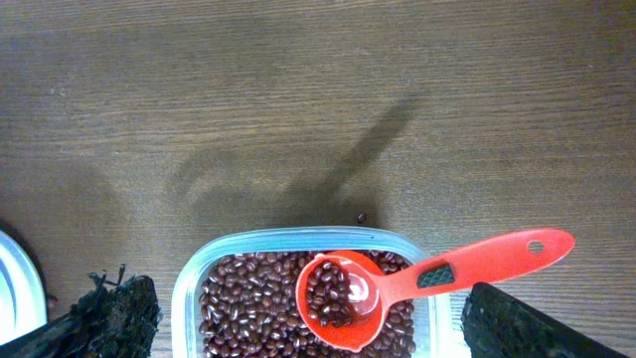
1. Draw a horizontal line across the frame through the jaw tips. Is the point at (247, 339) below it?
Yes.
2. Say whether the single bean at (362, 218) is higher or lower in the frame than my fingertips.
In the frame, the single bean at (362, 218) appears higher than the fingertips.
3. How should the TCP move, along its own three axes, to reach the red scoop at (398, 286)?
The hand-frame displacement from the fingertips to the red scoop at (398, 286) is 0.044 m to the right, 0.052 m down and 0.060 m forward.
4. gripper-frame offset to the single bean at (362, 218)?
Move the gripper 0.036 m to the right, 0.063 m down and 0.146 m forward.
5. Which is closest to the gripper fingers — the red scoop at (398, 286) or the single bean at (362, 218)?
It would be the red scoop.
